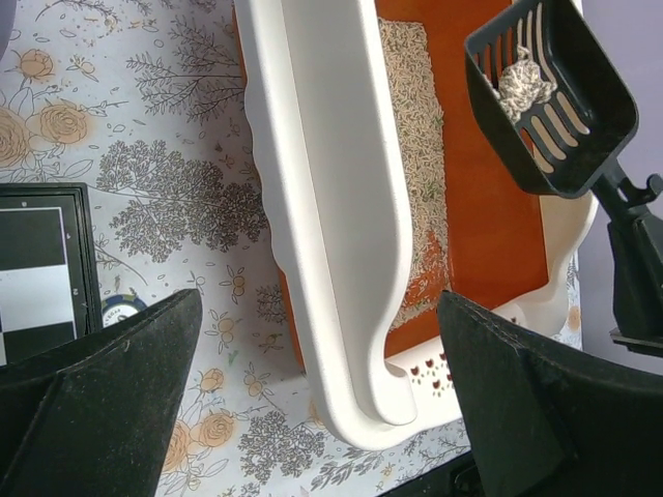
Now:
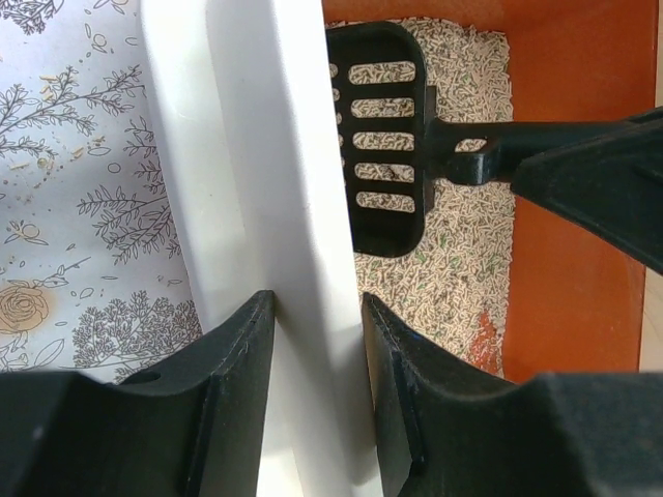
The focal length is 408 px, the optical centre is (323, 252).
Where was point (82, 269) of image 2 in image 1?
[119, 109]
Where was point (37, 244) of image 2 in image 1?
[90, 79]
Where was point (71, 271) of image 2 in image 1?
[111, 108]
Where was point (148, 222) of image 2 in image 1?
[176, 89]
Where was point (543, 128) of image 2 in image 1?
moved
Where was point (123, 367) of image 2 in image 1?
[135, 200]
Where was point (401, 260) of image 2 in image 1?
hidden
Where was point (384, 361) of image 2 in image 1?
on the gripper
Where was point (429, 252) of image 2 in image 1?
hidden
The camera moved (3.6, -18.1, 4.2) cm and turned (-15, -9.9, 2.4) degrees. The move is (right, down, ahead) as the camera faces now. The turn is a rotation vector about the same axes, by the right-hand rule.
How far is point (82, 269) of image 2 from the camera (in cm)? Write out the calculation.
Same point in image 1: (119, 109)
Lens distortion: small
With the camera's turn undone = (119, 109) rotated by (15, 9.9, -2.4) degrees = (173, -1)
Shift in y = -1 - 269 = -270 px
Pixels from centre = -1 - 252 = -253 px
Depth = (focal length * move down - pixels from centre * move ahead) / shift = (408 * (-18.1) - (-253) * 4.2) / (-270) = (-7384.8 - (-1062.6)) / (-270) = -6322.2 / (-270) = 23.4 cm
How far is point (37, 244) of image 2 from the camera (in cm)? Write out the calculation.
Same point in image 1: (90, 79)
Lens distortion: small
With the camera's turn undone = (90, 79) rotated by (15, 9.9, -2.4) degrees = (139, -33)
Shift in y = -33 - 244 = -277 px
Pixels from centre = -33 - 252 = -285 px
Depth = (focal length * move down - pixels from centre * move ahead) / shift = (408 * (-18.1) - (-285) * 4.2) / (-277) = (-7384.8 - (-1197)) / (-277) = -6187.8 / (-277) = 22.3 cm
